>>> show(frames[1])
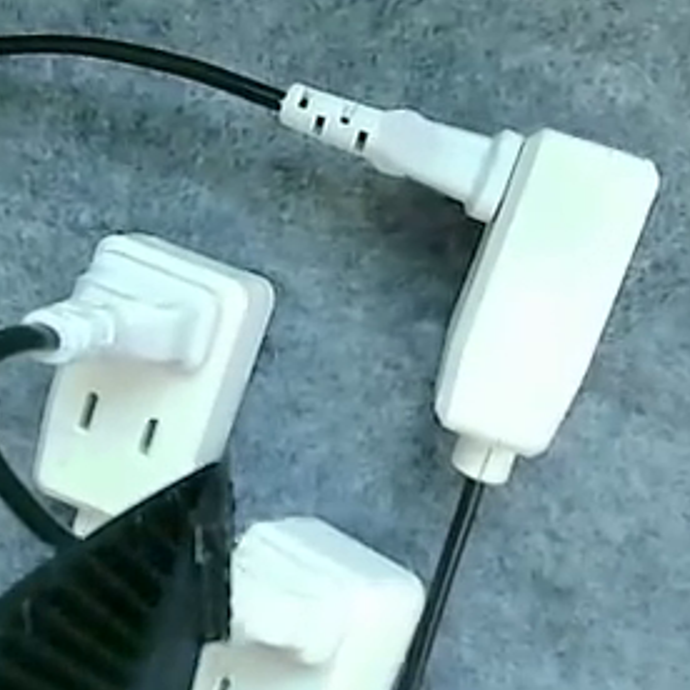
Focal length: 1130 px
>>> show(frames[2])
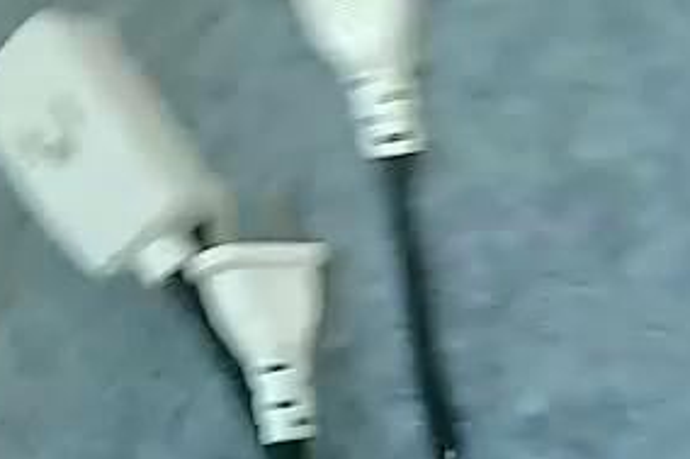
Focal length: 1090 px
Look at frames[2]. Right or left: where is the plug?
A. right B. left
B.

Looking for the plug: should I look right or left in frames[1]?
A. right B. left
A.

